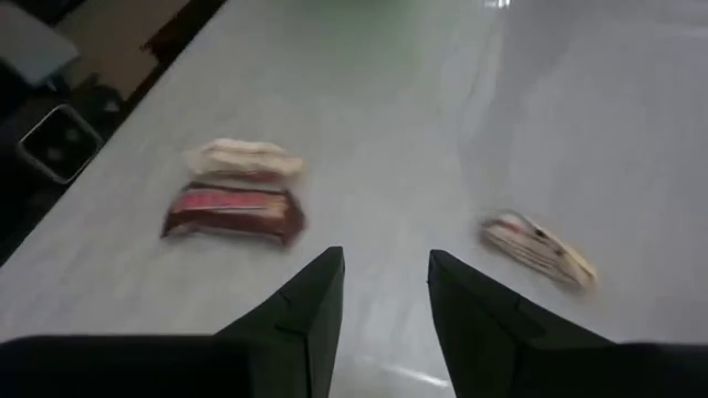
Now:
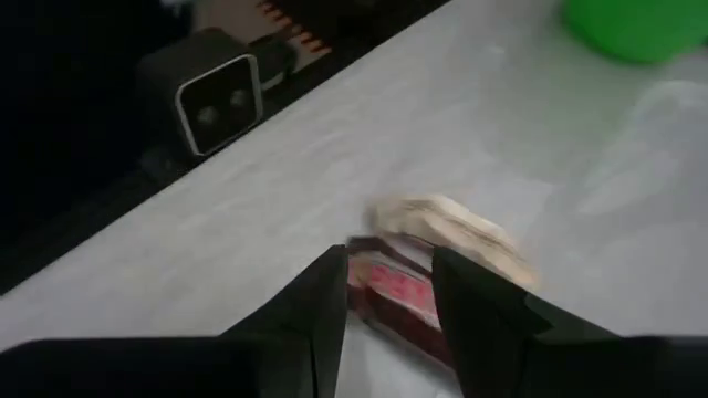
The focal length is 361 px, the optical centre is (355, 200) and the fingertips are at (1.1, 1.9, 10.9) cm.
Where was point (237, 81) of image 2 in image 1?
[64, 124]
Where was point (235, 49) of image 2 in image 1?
[49, 105]
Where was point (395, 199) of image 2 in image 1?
[197, 153]
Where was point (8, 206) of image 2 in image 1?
out of view
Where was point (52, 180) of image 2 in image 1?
out of view
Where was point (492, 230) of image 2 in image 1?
[261, 146]
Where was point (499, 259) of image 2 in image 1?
[271, 161]
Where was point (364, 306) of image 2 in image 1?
[186, 220]
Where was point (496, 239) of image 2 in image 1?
[265, 150]
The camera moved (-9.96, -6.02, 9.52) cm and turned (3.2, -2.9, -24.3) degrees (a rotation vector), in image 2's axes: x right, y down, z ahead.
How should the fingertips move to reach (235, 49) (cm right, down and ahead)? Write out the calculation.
In image 1: (49, 105)
Lens distortion: small
With the camera's turn undone = (49, 105) rotated by (-3.2, 2.9, 24.3) degrees = (142, 22)
Shift in x = 142 - 235 = -93 px
Pixels from centre = 142 - 355 = -213 px
Depth = (focal length * move right - pixels from centre * move ahead) / shift = (361 * (-9.96) - (-213) * 9.52) / (-93) = (-3595.56 - (-2027.76)) / (-93) = -1567.8 / (-93) = 16.9 cm
Right of the camera ≈ -5.7 cm
Down from the camera ≈ -7.2 cm
From the fingertips = (right, down, depth) - fingertips = (-5.7, -7.2, 16.9) - (1.1, 1.9, 10.9) = (-6.8, -9.1, 6.0) cm
Between the fingers? no
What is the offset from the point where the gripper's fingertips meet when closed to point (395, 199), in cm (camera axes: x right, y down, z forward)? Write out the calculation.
In image 1: (197, 153)
Lens distortion: small
With the camera's turn undone = (197, 153) rotated by (-3.2, 2.9, 24.3) degrees = (247, 118)
Shift in x = 247 - 395 = -148 px
Pixels from centre = 247 - 355 = -108 px
Depth = (focal length * move right - pixels from centre * move ahead) / shift = (361 * (-9.96) - (-108) * 9.52) / (-148) = (-3595.56 - (-1028.16)) / (-148) = -2567.4 / (-148) = 17.3 cm
Right of the camera = (x - centre x) * depth / focal length = (395 - 355) * 17.3 / 361 = 1.9 cm
Down from the camera = (y - centre y) * depth / focal length = (199 - 200) * 17.3 / 361 = 0.0 cm
From the fingertips = (right, down, depth) - fingertips = (1.9, 0.0, 17.3) - (1.1, 1.9, 10.9) = (0.8, -1.9, 6.4) cm
Between the fingers? no
